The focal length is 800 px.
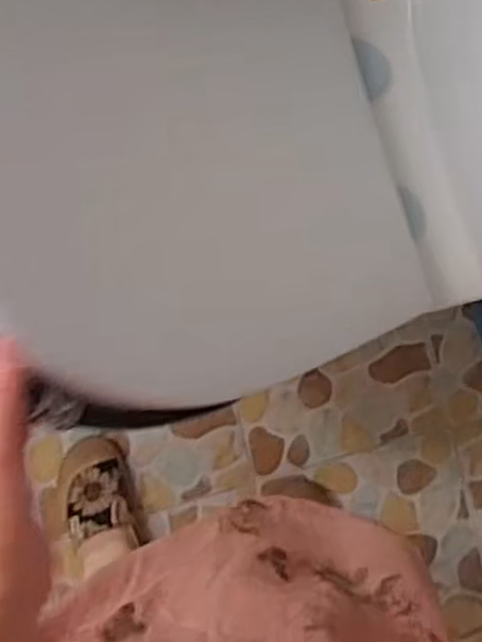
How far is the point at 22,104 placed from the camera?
0.492 meters

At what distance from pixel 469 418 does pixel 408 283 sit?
565mm

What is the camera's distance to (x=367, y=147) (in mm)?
748

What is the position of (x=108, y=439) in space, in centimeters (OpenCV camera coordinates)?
(-18.2, 15.9, 123.9)

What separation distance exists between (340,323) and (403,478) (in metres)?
0.666

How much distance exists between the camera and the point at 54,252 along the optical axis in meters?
0.507

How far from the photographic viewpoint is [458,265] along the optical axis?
0.796 m

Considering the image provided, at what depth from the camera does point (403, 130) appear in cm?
79.2

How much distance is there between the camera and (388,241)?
2.400ft

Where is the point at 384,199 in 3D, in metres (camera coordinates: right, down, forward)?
(0.136, -0.114, 0.745)

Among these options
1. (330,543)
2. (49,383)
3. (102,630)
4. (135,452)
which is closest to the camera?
(49,383)

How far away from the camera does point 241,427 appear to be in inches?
49.20

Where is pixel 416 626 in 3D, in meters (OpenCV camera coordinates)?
(0.183, 0.304, 0.876)

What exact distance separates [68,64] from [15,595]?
1.000 ft

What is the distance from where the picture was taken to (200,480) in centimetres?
126.2

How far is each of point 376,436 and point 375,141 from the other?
60.9cm

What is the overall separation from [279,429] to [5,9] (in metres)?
0.869

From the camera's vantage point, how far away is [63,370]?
1.661ft

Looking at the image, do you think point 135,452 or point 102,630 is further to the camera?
point 135,452

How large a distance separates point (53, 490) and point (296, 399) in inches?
14.27

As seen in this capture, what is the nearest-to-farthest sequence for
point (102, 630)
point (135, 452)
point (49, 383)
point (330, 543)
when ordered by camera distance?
point (49, 383) → point (102, 630) → point (330, 543) → point (135, 452)
